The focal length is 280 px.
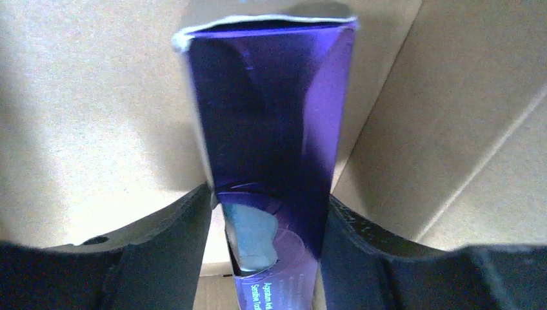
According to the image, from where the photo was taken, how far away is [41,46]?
9.5 centimetres

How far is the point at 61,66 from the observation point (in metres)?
0.101

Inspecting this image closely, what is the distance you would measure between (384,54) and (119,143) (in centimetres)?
12.5

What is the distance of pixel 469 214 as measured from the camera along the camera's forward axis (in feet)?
0.308

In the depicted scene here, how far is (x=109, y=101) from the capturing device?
4.41 inches

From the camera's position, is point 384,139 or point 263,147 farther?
point 384,139

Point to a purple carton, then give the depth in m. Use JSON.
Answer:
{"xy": [271, 130], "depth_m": 0.098}

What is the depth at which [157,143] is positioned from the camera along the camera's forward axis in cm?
12.9

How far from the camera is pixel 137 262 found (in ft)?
0.218

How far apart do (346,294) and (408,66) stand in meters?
0.094

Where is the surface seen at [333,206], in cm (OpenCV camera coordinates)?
(2.4, 2.0, 11.0)

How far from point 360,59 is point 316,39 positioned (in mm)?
49

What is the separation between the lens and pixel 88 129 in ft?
0.386

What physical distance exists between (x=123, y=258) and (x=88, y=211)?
0.107 m

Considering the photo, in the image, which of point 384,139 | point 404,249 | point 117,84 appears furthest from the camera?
point 384,139

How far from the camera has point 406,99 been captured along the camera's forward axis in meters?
0.118

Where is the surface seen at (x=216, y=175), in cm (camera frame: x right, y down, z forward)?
(-2.1, 0.7, 10.5)

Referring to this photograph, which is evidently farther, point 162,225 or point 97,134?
point 97,134
